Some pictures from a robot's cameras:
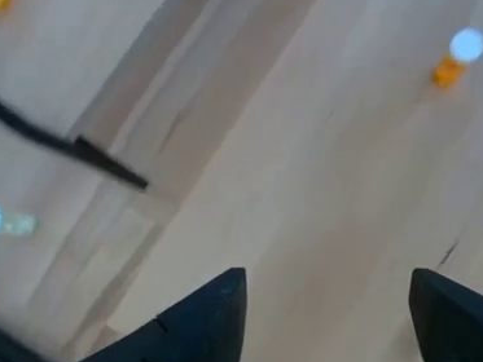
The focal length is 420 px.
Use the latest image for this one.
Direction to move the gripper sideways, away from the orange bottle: left.
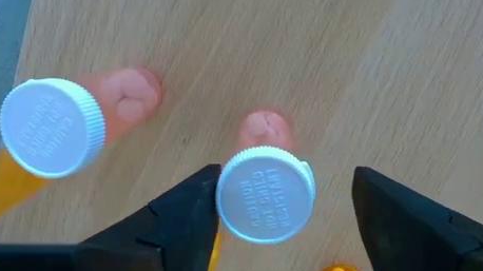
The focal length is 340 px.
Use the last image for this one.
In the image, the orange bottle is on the left.
